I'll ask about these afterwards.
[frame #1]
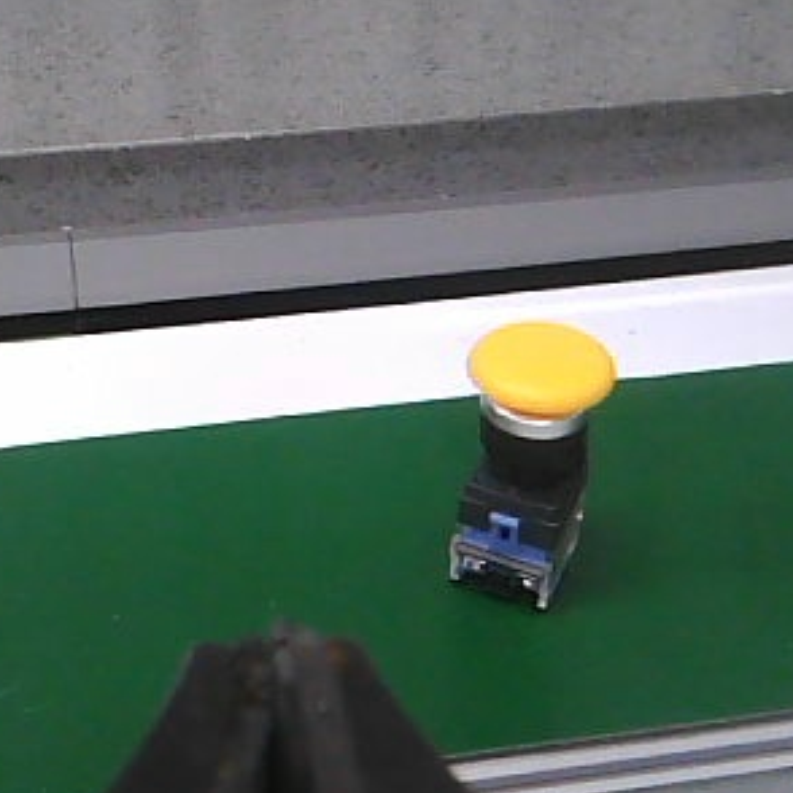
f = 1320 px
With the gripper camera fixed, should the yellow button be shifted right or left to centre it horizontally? Left.
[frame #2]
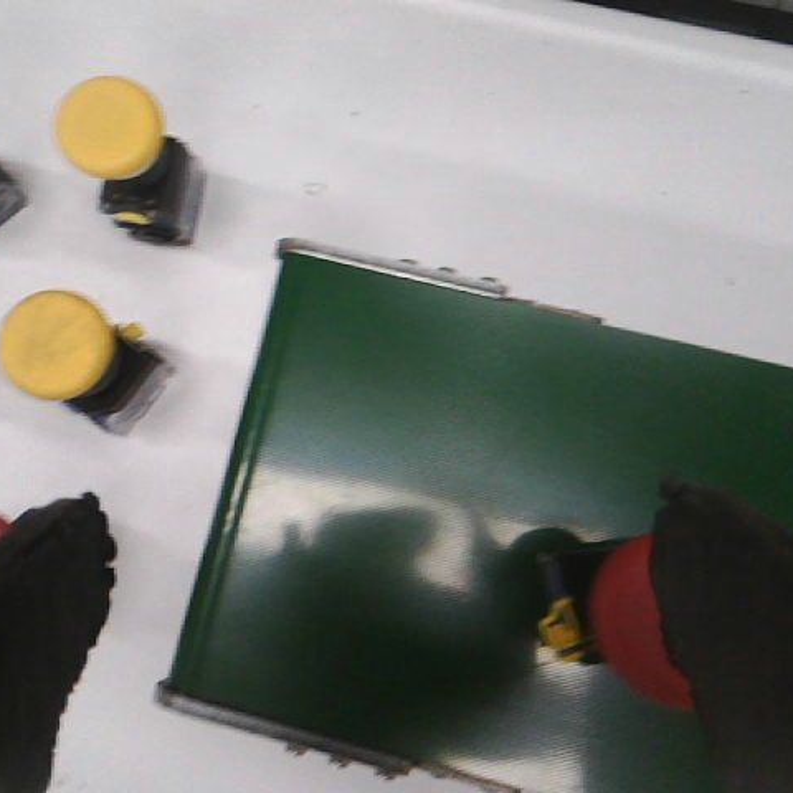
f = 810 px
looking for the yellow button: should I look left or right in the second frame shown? Left.
